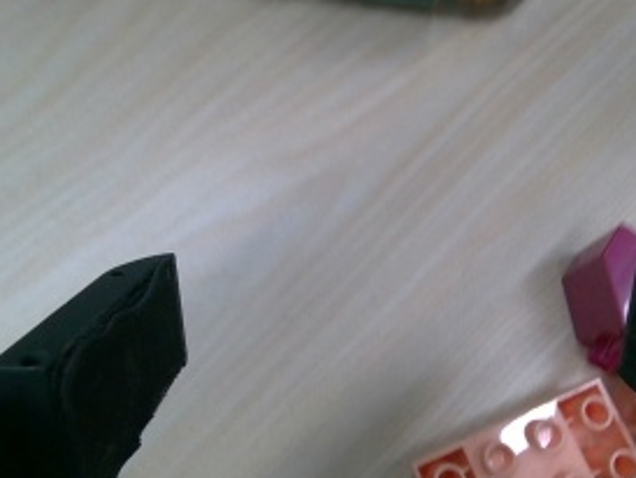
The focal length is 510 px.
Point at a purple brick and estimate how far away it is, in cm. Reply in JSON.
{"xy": [611, 288], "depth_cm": 15.1}
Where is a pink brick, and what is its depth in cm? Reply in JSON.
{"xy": [532, 467], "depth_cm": 14.5}
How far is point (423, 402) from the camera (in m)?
0.17
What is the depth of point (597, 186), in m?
0.19
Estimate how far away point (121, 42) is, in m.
0.21
